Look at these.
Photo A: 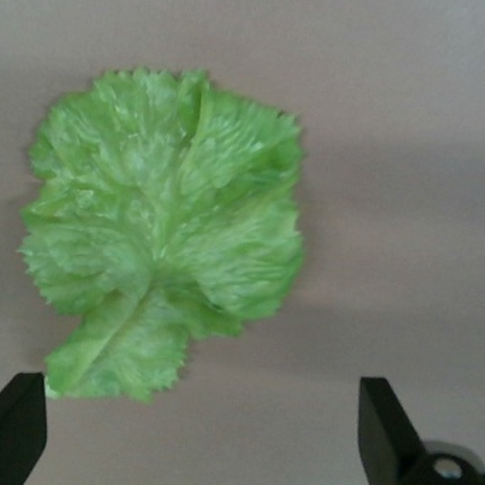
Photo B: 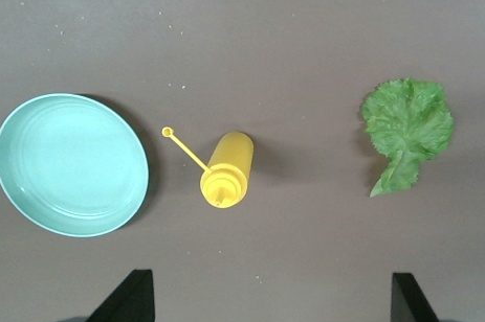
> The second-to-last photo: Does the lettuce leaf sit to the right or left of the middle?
left
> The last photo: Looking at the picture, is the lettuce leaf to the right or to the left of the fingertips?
right
